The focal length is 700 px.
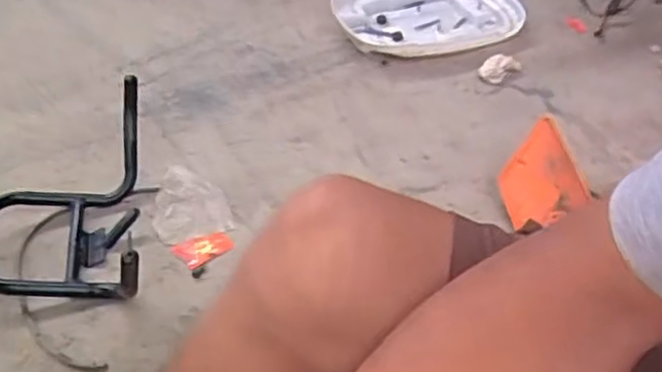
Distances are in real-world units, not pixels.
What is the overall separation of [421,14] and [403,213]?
1.10 m

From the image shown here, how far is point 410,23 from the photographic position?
139.6 cm

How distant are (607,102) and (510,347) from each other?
102.8 cm

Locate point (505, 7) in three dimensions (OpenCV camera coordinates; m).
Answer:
(0.359, -0.367, 1.440)

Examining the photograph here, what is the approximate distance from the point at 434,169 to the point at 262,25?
1.722ft

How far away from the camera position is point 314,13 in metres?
1.40

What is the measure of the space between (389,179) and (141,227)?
1.196ft

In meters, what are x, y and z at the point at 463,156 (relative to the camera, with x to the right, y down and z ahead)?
(0.204, -0.046, 1.076)

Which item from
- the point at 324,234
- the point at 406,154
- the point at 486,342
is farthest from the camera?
the point at 406,154

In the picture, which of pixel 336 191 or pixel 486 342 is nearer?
pixel 486 342

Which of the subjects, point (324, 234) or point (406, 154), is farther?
point (406, 154)

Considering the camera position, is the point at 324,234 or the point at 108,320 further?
the point at 108,320

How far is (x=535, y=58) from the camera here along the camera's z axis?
1342 millimetres

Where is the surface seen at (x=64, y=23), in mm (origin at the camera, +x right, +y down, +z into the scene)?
(-520, -315, 1360)

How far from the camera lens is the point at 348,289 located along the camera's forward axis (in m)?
0.38

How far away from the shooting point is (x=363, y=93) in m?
1.22

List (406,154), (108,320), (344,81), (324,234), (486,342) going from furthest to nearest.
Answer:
(344,81) → (406,154) → (108,320) → (324,234) → (486,342)

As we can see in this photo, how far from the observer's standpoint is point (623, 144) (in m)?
1.11

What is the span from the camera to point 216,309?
1.530ft

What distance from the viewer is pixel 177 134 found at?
1.09m

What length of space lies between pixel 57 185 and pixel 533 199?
0.69m

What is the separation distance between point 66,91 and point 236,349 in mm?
862

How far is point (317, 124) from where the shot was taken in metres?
1.15
